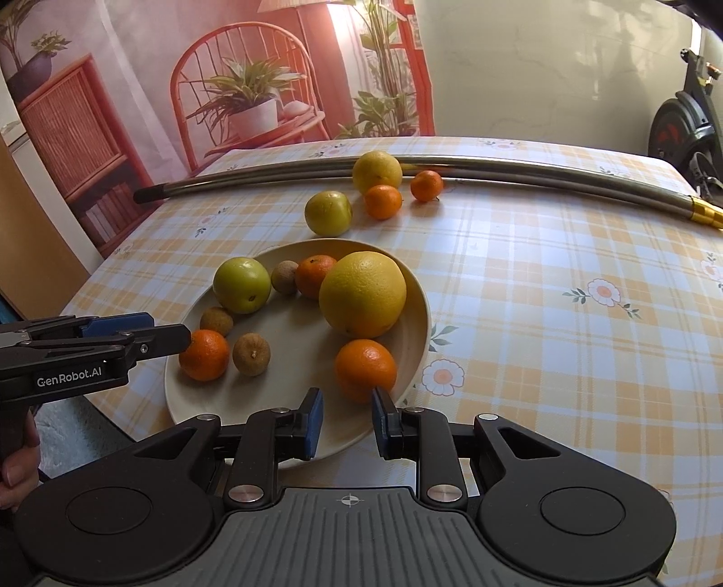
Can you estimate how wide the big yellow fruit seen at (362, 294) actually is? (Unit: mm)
55 mm
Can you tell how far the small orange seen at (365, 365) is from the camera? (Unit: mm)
185 mm
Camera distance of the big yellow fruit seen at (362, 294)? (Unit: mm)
205 mm
